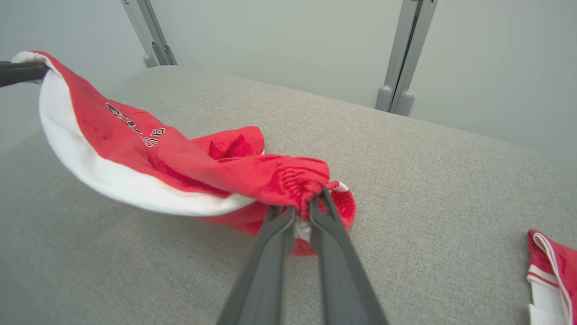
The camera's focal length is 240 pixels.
est. distance the surface at (191, 42) to the surface at (29, 284): 996 mm
the surface at (29, 284) z-depth: 276 mm
farther of the surface at (422, 109) and the surface at (36, 261): The surface at (422, 109)
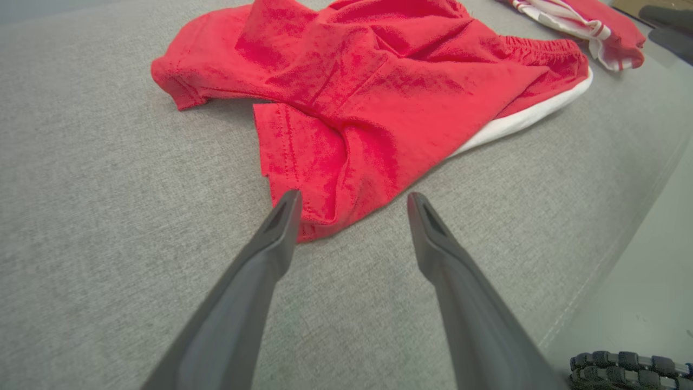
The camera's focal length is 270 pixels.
est. distance the surface at (294, 15) to the surface at (210, 20): 62 mm
the surface at (294, 15) z-depth: 161 mm
farther of the surface at (405, 134) and the surface at (260, 242): The surface at (405, 134)
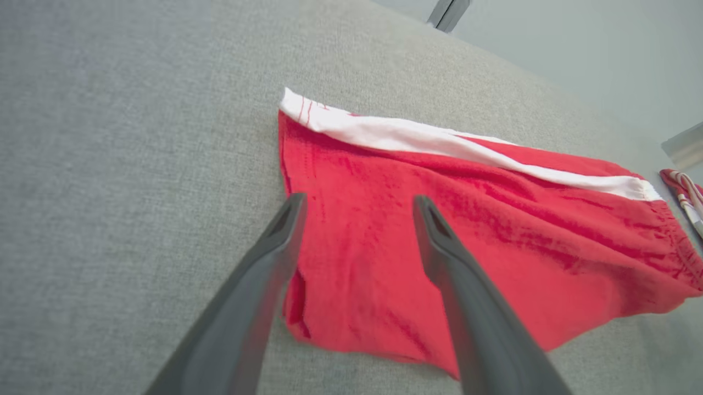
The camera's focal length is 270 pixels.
est. distance the surface at (141, 210) to the surface at (471, 34): 828 mm
the surface at (90, 30) z-depth: 165 mm
farther of the surface at (471, 34) and the surface at (141, 210): The surface at (471, 34)
